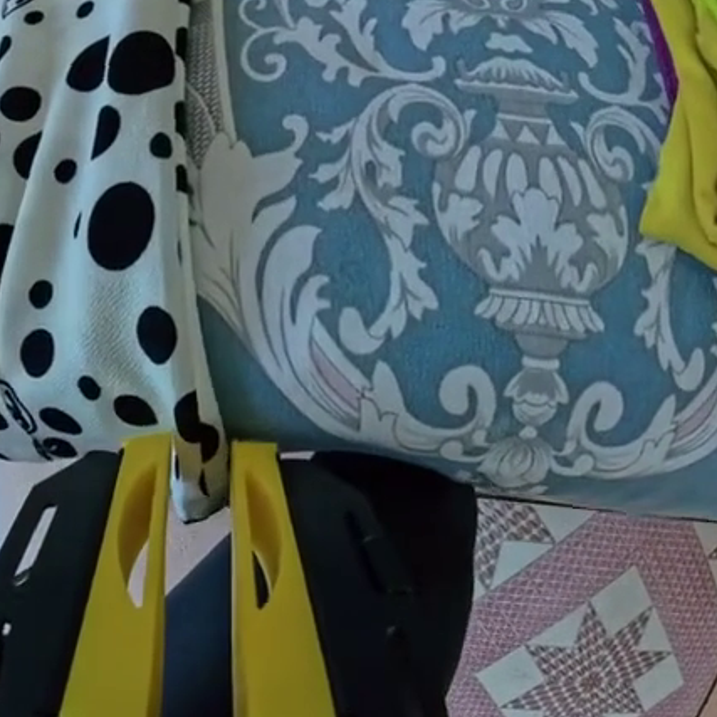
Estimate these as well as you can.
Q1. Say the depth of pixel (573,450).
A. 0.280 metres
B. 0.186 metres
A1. B

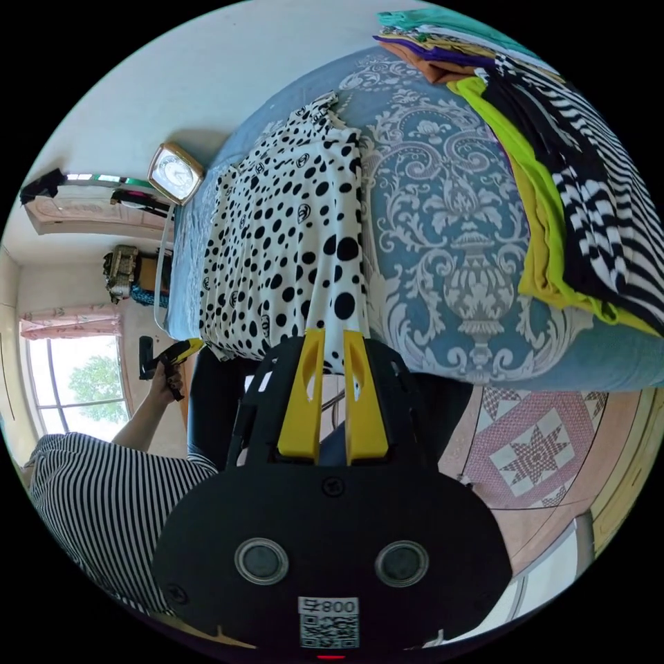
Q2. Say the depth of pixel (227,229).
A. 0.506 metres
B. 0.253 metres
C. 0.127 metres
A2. A

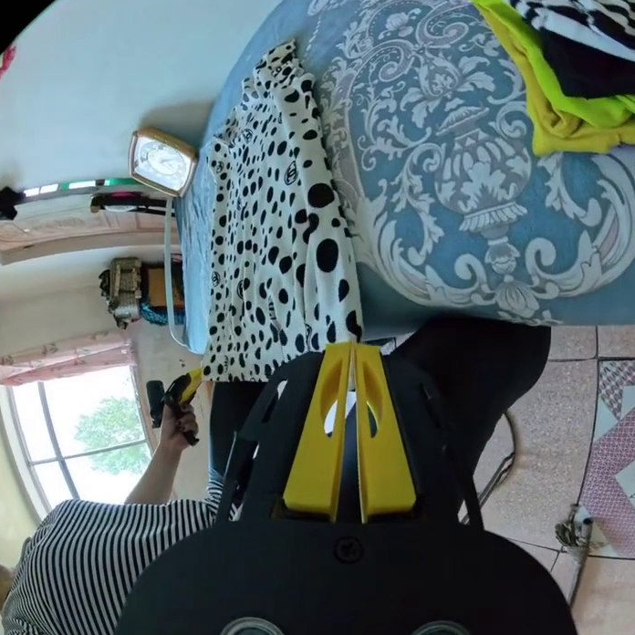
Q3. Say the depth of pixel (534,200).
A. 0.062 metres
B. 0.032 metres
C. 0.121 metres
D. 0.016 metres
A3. C

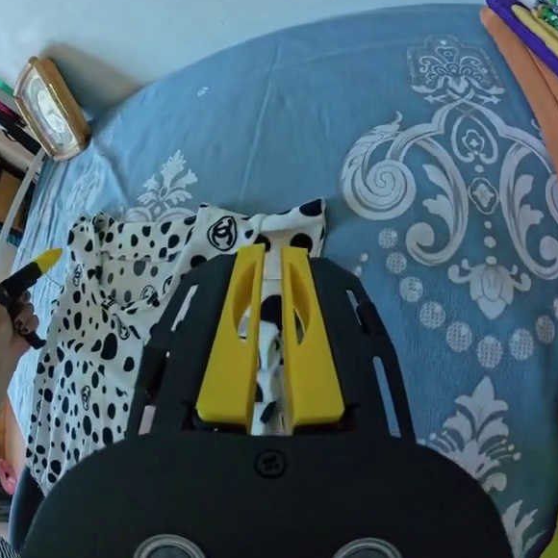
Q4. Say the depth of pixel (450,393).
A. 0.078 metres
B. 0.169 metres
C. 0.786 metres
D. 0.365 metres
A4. B

